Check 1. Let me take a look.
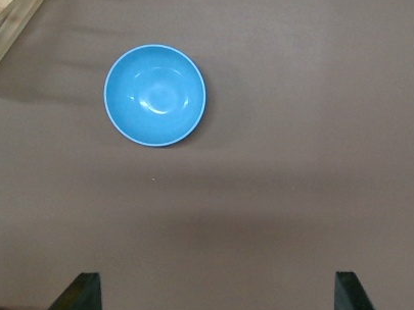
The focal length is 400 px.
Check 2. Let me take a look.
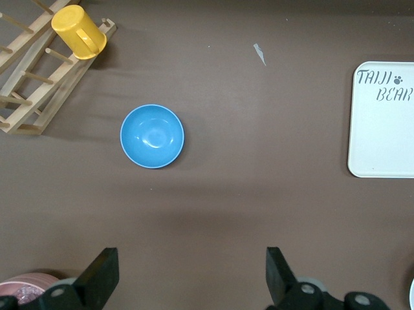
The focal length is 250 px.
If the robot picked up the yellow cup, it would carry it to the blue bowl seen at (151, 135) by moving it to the right in the frame.
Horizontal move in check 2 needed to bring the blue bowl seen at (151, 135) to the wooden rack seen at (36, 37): left.
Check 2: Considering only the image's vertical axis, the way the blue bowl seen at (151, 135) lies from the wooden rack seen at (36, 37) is down.
